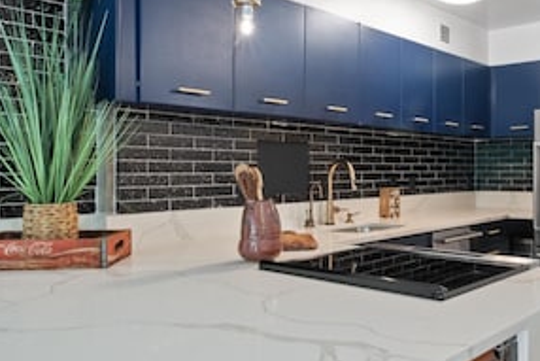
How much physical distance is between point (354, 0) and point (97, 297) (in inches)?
93.6

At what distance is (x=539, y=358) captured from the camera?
44.9 inches

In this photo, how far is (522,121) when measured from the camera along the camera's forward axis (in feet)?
12.9

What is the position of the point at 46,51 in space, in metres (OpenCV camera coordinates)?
(-0.81, -0.48, 2.30)

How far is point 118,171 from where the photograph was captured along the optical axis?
257cm

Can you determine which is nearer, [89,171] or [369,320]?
[369,320]

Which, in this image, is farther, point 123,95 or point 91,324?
point 123,95

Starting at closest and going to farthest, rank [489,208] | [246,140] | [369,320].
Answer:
[369,320]
[246,140]
[489,208]

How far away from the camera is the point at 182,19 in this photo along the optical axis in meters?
2.39

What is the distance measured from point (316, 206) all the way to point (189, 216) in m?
0.87

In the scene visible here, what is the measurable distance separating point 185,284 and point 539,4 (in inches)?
127

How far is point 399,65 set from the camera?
10.9 feet

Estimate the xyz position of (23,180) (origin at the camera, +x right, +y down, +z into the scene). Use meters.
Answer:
(-0.79, 0.00, 2.06)

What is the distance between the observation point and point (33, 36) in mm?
2460

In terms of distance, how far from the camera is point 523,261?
158cm

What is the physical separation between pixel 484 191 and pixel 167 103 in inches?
123

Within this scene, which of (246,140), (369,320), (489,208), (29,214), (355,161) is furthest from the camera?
(489,208)

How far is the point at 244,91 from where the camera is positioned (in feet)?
8.39

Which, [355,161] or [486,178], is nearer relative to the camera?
[355,161]

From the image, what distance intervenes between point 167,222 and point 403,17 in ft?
6.69

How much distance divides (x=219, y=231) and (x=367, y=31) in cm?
139

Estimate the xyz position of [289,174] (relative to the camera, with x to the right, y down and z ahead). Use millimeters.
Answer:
(131, -33, 3166)

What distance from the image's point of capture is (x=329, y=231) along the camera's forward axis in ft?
10.1
